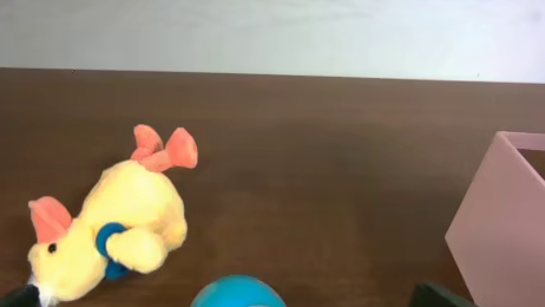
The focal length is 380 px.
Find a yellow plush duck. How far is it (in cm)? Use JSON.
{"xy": [127, 228], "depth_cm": 26.1}
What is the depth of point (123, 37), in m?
0.578
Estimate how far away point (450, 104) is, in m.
0.524
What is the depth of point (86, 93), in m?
0.531
